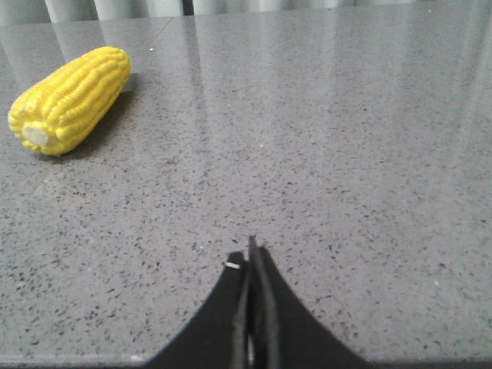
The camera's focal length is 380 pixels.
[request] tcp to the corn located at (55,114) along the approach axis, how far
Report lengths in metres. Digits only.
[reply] 0.158
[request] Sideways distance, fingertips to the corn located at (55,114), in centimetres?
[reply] 13.1 to the left
